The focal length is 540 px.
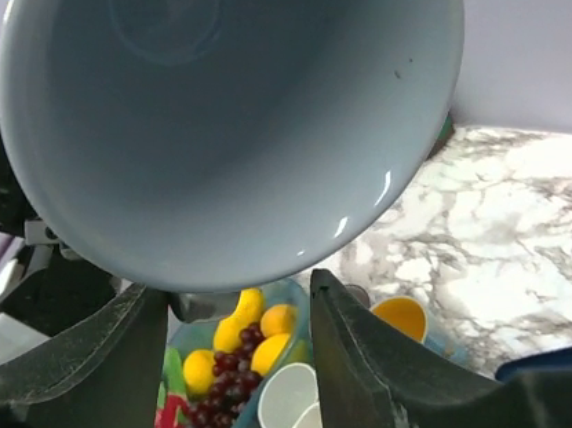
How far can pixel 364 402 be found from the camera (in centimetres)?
6.9

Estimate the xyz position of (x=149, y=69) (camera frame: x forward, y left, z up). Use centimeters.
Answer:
(13.8, 3.5, 3.7)

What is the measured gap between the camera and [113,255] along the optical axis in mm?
101

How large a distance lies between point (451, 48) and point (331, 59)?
0.107 feet

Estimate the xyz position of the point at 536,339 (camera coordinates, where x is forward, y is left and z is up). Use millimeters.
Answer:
(576, -262, -131)

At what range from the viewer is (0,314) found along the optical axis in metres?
0.31

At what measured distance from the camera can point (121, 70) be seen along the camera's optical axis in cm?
13.2

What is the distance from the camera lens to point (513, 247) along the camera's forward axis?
2.180ft

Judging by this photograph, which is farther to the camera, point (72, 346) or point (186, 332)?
point (186, 332)

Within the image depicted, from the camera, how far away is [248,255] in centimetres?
11.7

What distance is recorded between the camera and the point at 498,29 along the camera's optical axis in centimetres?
65.1

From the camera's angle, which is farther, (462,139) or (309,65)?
(462,139)

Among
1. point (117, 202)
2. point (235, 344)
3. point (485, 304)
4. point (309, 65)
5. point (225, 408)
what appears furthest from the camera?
point (235, 344)

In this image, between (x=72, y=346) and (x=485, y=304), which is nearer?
(x=72, y=346)

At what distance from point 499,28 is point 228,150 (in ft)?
2.02

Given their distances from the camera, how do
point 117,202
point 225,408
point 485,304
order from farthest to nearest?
point 225,408, point 485,304, point 117,202

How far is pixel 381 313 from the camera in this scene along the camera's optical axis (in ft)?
1.92

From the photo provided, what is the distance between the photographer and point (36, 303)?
0.31 m

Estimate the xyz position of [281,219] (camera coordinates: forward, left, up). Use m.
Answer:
(0.122, 0.001, -0.001)

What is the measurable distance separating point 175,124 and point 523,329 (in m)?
0.56

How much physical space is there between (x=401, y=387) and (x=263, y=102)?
3.40 inches

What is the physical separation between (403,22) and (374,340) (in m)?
0.06

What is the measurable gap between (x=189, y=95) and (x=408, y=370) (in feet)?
0.30
